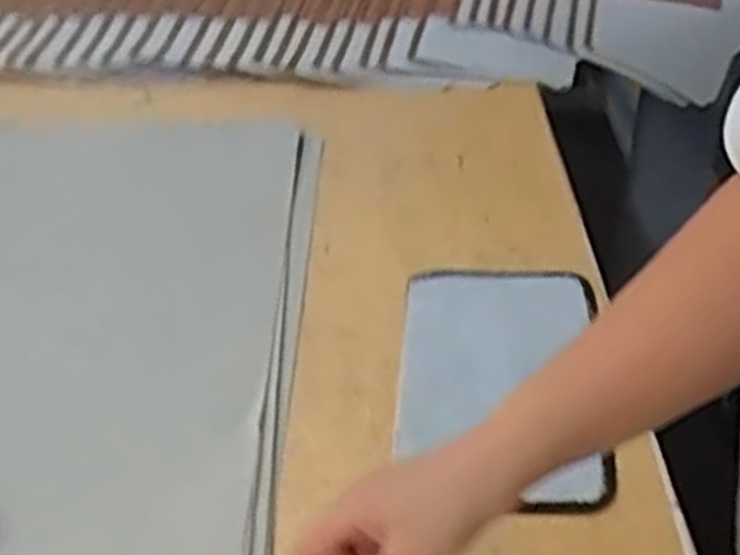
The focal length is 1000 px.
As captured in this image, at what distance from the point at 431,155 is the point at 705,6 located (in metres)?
0.39

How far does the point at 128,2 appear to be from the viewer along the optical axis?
1.10m

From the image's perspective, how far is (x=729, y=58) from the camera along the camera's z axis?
3.446 feet

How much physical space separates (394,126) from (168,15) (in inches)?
12.25

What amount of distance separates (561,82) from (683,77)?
162mm

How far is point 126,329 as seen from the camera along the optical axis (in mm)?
794

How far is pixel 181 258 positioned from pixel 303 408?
0.23 m

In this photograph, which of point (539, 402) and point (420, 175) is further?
point (420, 175)

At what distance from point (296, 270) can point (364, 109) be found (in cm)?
21.7

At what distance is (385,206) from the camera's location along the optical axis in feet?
2.76

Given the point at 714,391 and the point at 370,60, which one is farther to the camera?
the point at 370,60

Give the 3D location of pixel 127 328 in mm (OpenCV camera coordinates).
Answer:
(-189, 40, 795)

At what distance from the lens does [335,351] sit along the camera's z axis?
0.70 metres

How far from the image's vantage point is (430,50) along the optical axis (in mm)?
1002

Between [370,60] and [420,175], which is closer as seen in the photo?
[420,175]

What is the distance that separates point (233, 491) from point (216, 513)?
18 mm

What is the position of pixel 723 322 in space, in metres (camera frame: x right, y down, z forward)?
(0.163, 0.021, 0.450)

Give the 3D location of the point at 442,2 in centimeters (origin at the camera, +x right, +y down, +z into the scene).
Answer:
(7.7, -29.2, 105.2)

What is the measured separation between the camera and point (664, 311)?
1.498 ft

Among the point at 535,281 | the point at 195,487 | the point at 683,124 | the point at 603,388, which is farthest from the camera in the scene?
the point at 683,124

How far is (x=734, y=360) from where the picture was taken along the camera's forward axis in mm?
455

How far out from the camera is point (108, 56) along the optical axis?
1.01 meters

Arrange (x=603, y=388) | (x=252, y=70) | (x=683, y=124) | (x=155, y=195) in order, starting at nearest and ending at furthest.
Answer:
1. (x=603, y=388)
2. (x=155, y=195)
3. (x=252, y=70)
4. (x=683, y=124)
